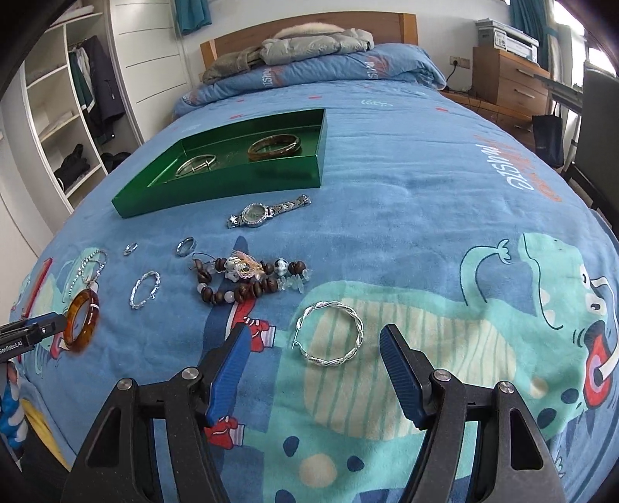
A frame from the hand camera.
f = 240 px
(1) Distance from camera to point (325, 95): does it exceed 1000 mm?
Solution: Nope
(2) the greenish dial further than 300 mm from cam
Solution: Nope
